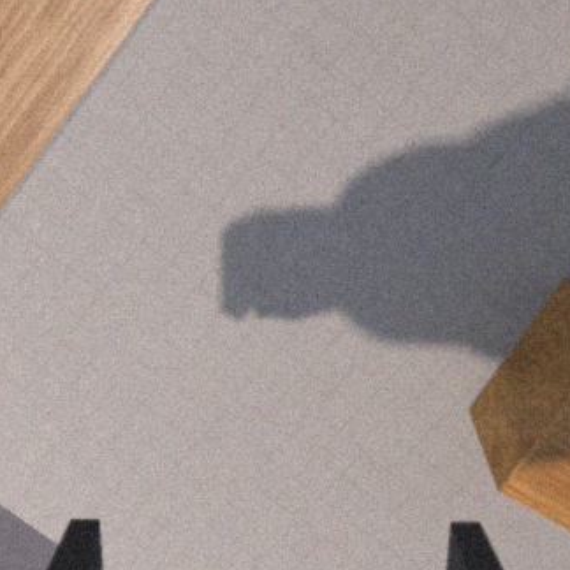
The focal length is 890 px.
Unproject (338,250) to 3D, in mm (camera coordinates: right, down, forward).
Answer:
(16, -10, 265)

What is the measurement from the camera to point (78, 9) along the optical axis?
2.934 ft

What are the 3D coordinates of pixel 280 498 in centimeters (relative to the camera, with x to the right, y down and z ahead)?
(-0.1, 7.0, 29.1)

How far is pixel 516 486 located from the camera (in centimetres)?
23.1

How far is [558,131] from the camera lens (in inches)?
9.93

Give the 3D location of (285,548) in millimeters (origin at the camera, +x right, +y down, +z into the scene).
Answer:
(0, 87, 297)

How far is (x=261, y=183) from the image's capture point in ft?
0.852

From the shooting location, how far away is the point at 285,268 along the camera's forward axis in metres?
0.267

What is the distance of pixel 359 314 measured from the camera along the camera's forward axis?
0.889 feet

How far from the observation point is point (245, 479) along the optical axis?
0.950 feet

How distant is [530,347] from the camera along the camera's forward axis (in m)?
0.260

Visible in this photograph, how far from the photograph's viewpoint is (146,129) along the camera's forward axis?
0.839 ft
